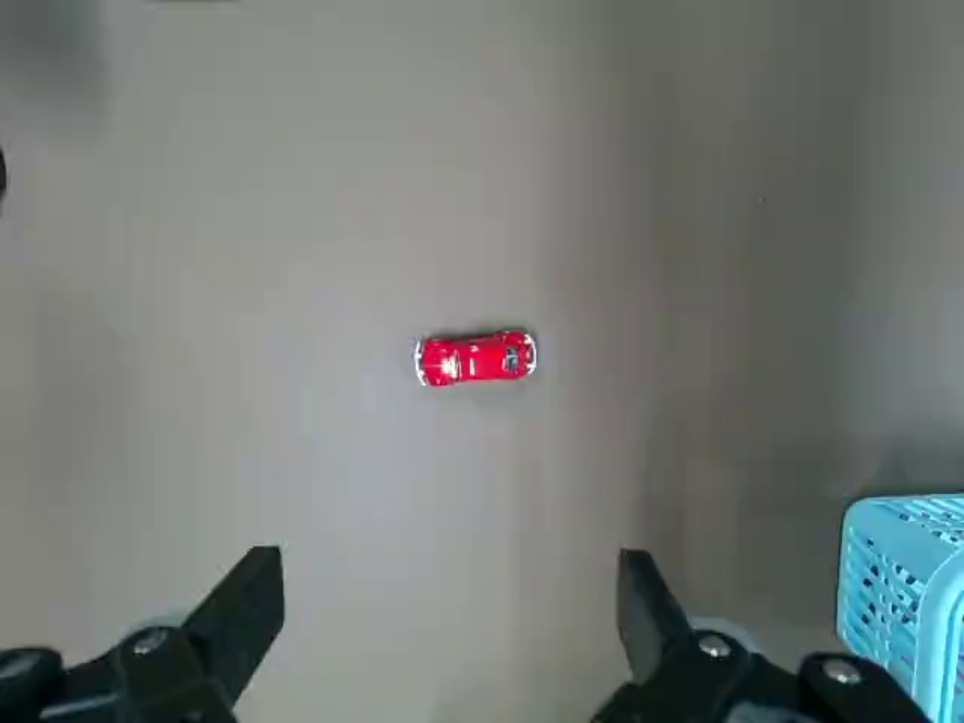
**Question:** For this image, determine the depth of the car. Report lengths in mm. Return JSON.
**Answer:** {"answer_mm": 554}

**Question:** What's the image-vertical offset of the car from the gripper's line in the wrist camera in mm? Return JSON. Use signs: + is up.
**Answer:** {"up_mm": 8}

